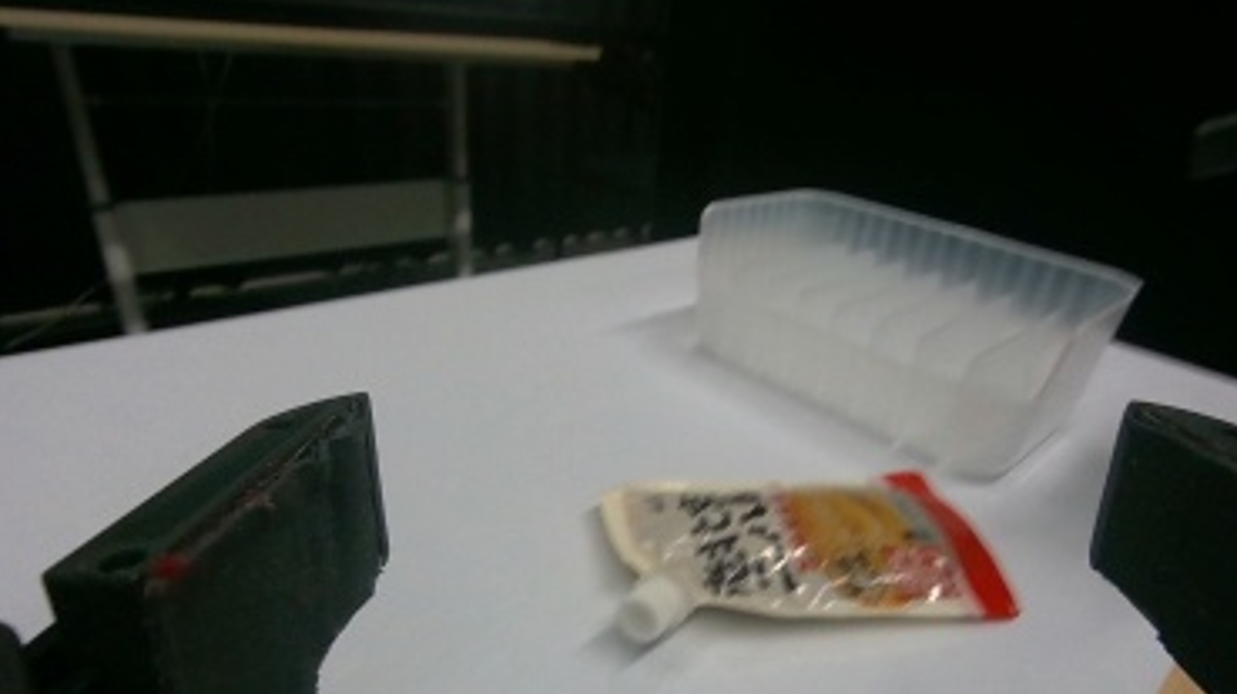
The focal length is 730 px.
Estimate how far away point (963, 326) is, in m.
0.42
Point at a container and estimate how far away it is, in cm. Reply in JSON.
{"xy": [933, 326], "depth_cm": 40.2}
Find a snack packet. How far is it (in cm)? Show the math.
Location: (782, 551)
Edges: (628, 564), (979, 541)
Size in the image = √((979 - 628)² + (564 - 541)²) = 352 px
Actual size ≈ 15.3 cm
Distance from the camera = focal length · actual size / size in the image = 730 · 15.3 / 352 = 31.7 cm
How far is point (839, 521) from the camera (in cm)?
30.7
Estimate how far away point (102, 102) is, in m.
1.55
